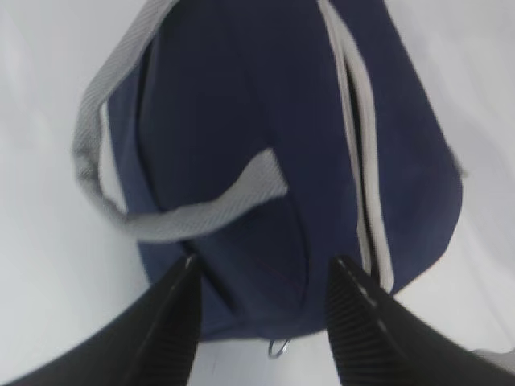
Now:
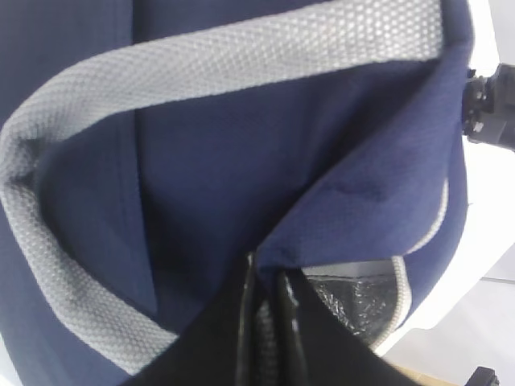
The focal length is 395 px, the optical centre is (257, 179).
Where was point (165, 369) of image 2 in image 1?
on the gripper
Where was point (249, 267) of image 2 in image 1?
on the gripper
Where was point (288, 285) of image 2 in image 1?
on the gripper
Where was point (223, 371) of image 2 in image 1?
on the gripper
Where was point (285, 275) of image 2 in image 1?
on the gripper
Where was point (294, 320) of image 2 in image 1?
on the gripper
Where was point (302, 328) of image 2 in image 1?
on the gripper
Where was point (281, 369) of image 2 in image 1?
on the gripper
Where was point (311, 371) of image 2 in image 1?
on the gripper
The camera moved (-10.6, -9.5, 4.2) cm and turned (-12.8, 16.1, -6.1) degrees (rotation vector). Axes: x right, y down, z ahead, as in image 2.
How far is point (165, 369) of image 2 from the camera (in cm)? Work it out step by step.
In image 1: it moves with the camera, so can't triangulate
Depth by eye ≈ 6.5 cm
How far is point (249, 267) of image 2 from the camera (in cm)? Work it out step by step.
In image 1: it moves with the camera, so can't triangulate
Depth by eye ≈ 10.5 cm
